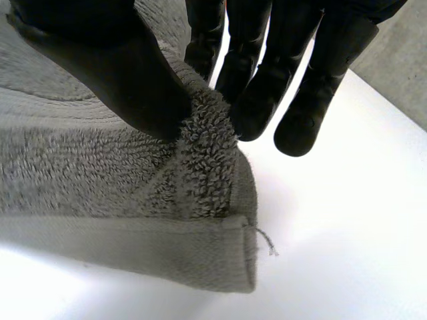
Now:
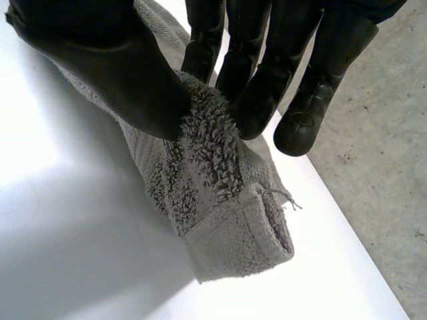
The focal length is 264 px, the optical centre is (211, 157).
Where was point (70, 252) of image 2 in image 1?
[194, 295]
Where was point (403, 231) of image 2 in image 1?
out of view
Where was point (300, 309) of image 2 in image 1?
out of view
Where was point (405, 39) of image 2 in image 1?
out of view
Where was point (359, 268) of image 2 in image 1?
out of view
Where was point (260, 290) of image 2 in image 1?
[386, 291]
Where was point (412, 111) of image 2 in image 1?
out of view
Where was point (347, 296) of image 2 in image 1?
out of view
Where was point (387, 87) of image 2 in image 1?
out of view
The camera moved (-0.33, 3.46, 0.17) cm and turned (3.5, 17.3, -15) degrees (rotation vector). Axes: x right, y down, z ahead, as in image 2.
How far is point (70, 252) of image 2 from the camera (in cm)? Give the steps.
Match in image 1: (194, 295)
Lens distortion: small
Corrected for the turn = (194, 295) rotated by (-3.5, -17.3, 15) degrees = (65, 309)
Parallax in y = 309 - 252 = 57 px
Pixels from centre = 309 - 157 = 152 px
Depth = (focal length * move down - pixels from centre * move ahead) / parallax = (264 * 3.46 - 152 * 0.17) / 57 = (913.44 - 25.84) / 57 = 887.6 / 57 = 15.6 cm
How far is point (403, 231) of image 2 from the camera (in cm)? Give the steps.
Match in image 1: out of view, so can't triangulate
Estimated depth: about 54.2 cm
